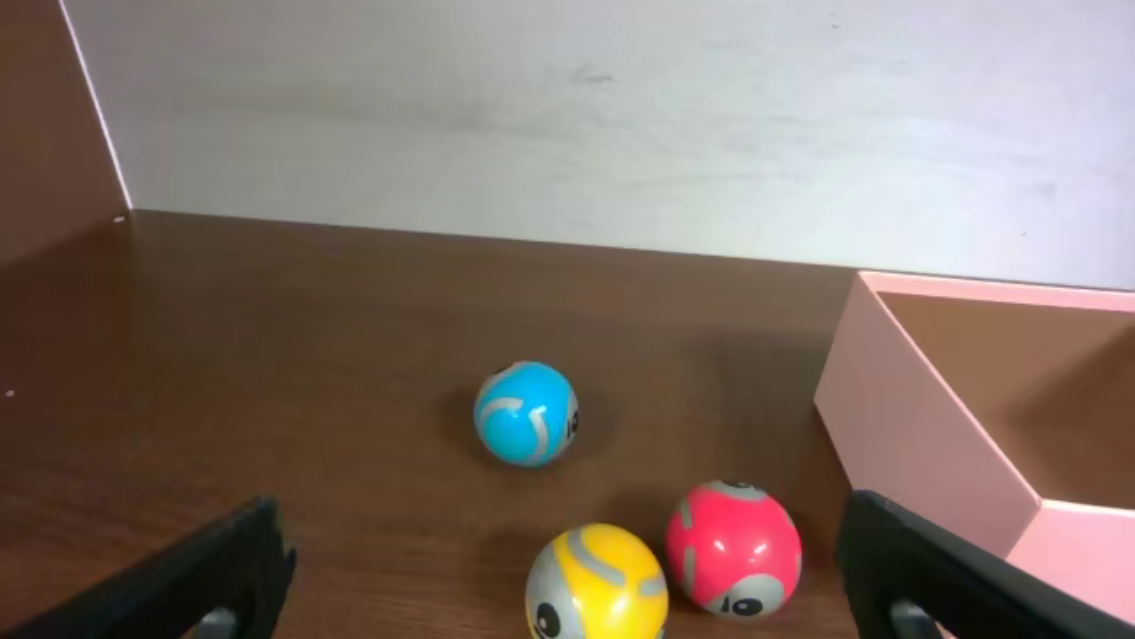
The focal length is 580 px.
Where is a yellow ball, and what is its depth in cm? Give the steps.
Pixel: (596, 597)
Edge pixels: (529, 581), (664, 581)
Size in pixels = 664 − 529 = 135 px
Physical size ≈ 5.5 cm
Distance = focal length × physical size ÷ size in pixels = 580 × 5.5 ÷ 135 = 23.6 cm
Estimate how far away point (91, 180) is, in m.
0.623
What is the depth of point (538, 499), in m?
0.324
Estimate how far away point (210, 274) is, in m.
0.546
